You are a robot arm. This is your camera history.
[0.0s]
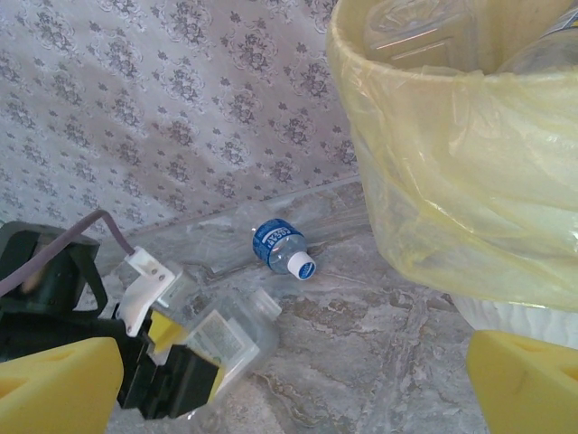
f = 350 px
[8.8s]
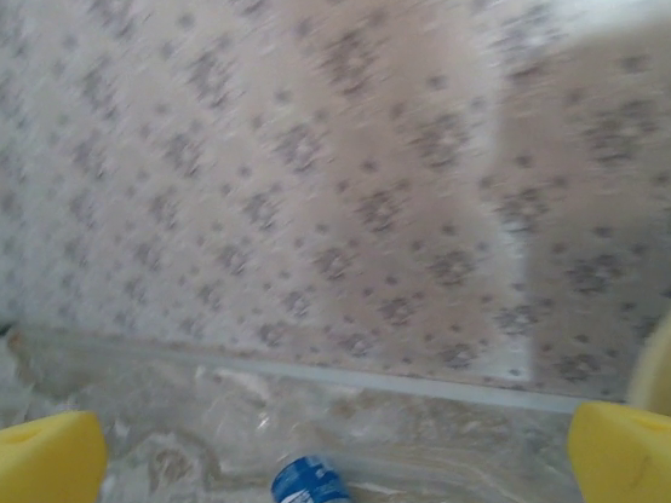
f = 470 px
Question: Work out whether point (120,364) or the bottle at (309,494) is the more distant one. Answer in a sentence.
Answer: Point (120,364) is deeper.

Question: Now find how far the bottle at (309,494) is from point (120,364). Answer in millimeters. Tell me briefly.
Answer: Just about 381 mm.

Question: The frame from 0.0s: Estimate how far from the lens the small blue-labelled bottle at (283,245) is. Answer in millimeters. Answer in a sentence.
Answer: It's roughly 461 mm from the lens.

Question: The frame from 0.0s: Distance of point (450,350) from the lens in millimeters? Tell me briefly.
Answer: Somewhere near 342 mm.

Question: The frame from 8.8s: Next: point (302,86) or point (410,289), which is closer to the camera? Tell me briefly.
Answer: Point (302,86), it seems.

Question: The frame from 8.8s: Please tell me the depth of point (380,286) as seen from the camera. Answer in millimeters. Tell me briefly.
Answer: Looks like 474 mm.

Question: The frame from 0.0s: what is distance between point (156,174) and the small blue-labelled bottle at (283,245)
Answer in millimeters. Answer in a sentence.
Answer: It comes to 312 mm.

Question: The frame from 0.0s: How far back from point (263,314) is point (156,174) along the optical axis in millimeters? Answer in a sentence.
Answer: Point (156,174) is farther by 177 mm.

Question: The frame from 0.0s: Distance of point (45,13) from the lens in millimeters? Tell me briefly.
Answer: Estimated at 441 mm.

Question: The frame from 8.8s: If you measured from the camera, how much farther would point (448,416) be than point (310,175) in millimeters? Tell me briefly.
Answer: Around 94 mm deeper.

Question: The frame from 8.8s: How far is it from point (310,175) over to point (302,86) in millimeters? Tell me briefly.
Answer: Around 79 mm, point to point.

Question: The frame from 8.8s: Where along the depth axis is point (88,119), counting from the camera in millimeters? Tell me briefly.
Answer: Maybe 433 mm.

